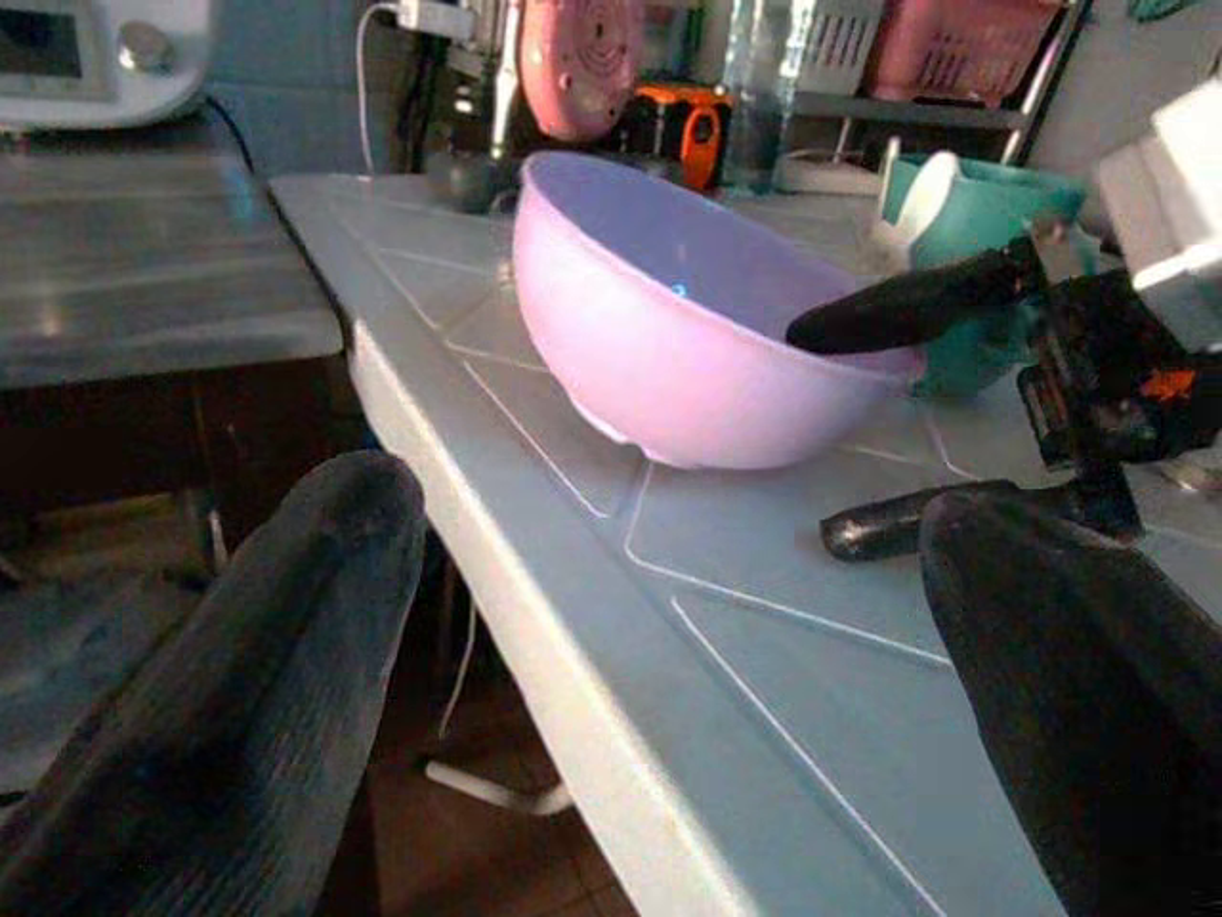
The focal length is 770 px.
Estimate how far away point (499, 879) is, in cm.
86.1
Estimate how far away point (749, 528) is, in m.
0.24
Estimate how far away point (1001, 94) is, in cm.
98.7
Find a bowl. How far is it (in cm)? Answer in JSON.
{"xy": [671, 325], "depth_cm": 19.7}
